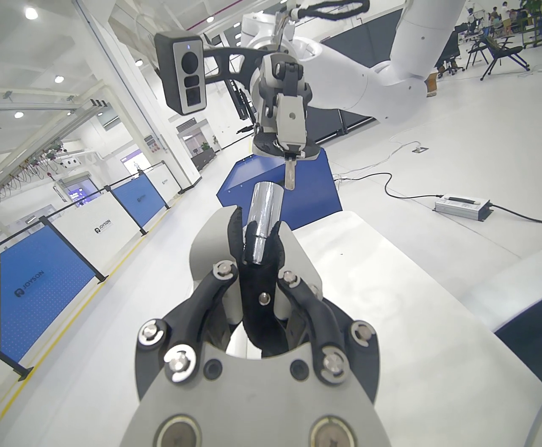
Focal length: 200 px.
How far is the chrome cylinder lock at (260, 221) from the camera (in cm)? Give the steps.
Physical size ≈ 1.7 cm
Opposite edges: (248, 219), (274, 224)
Size in the image = √((274 − 248)² + (224 − 219)²) = 26 px
Depth = focal length × physical size / size in the image = 200 × 1.7 / 26 = 13.1 cm
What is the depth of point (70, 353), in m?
1.730
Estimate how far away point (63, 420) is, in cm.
111.6
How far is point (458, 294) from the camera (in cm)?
82.7
